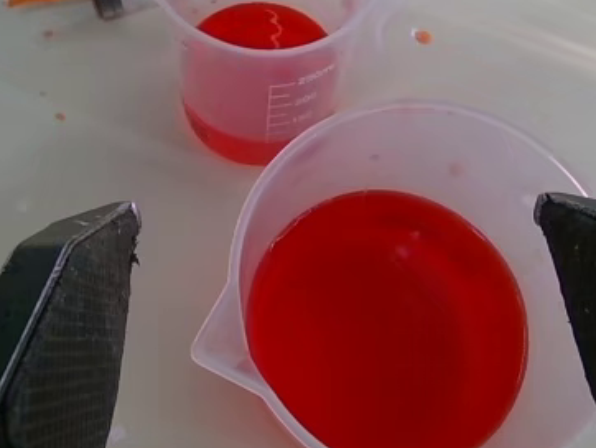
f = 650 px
The Euclidean distance from the larger cup at <395, 300> to pixel <407, 382> measures three centimetres.
The direct distance between pixel <27, 38> and pixel <330, 139> works out to eighteen centimetres.
The distance from the camera to the larger cup at <395, 300> minus the distance to pixel <127, 219> comes out to thirteen centimetres.
Seen from the camera, pixel <318, 200> lies at a depth of twenty centimetres.
Looking through the camera, pixel <27, 38> is about twenty-eight centimetres away.
